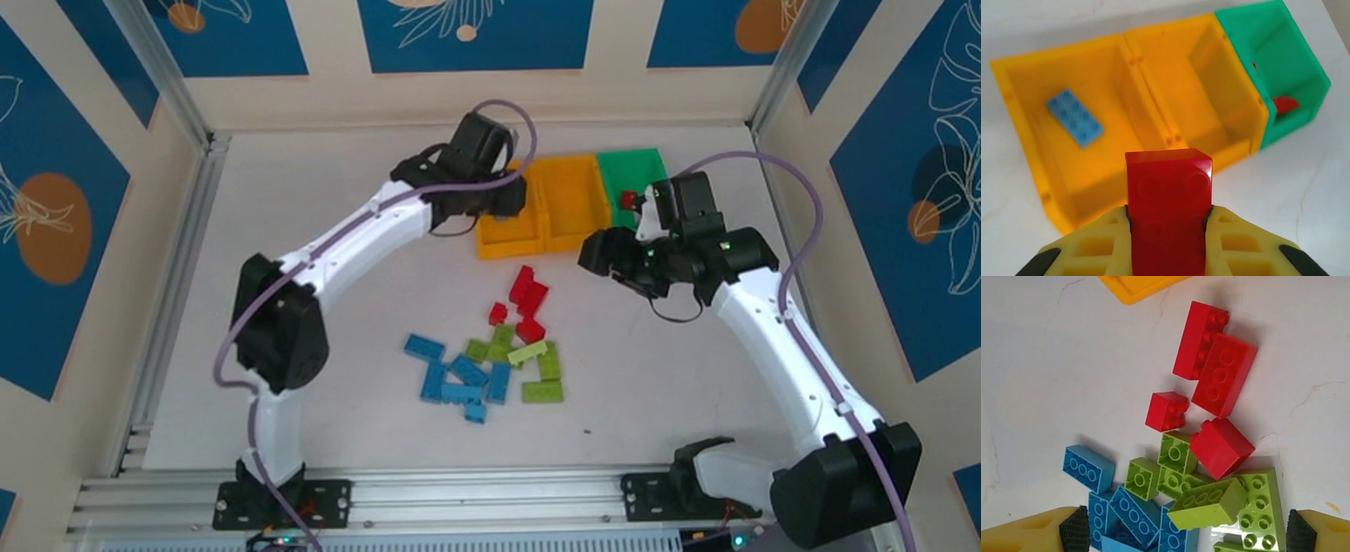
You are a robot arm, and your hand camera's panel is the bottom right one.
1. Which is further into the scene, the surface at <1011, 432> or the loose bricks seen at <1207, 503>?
The surface at <1011, 432>.
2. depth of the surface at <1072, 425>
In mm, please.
Around 436 mm.
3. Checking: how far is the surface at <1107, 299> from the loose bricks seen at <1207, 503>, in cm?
Around 24.5 cm.
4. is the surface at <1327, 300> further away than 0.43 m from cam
Nope.
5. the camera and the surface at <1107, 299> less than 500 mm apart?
Yep.
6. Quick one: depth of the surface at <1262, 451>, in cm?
Around 28.8 cm.
